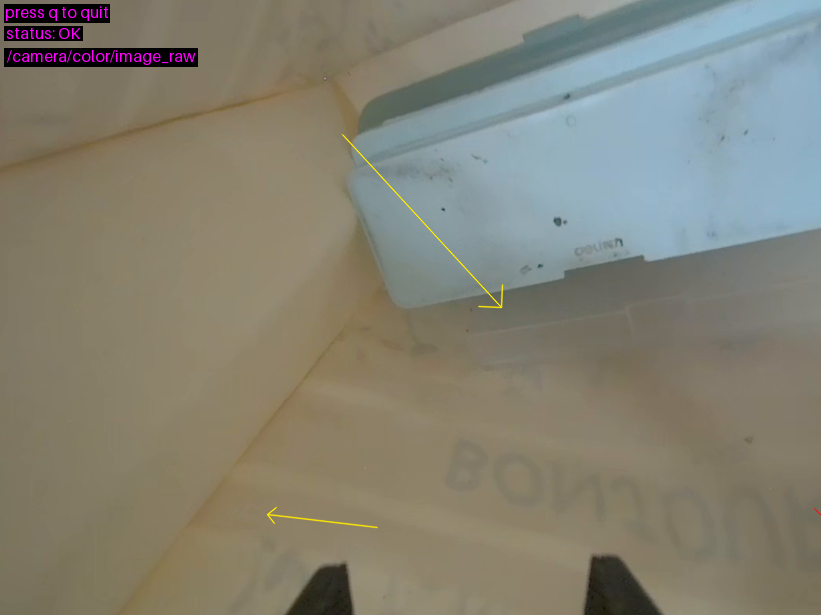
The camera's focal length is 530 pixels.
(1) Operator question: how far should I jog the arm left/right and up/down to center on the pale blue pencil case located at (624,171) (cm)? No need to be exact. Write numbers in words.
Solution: Six centimetres right and four centimetres up.
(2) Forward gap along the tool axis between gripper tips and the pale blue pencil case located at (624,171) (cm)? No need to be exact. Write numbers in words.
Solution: Thirteen centimetres.
